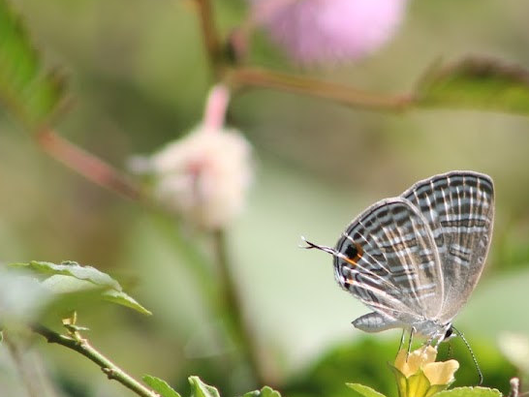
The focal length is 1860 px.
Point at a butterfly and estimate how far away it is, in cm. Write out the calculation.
Pixel: (417, 253)
Edge pixels: (355, 324), (486, 176)
Size in the image = √((486 - 355)² + (324 - 176)²) = 198 px
True size ≈ 2.4 cm
Distance = focal length × true size / size in the image = 1860 × 2.4 / 198 = 22.5 cm
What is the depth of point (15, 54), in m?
0.23
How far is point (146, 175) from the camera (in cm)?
23.6
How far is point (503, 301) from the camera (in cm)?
31.4
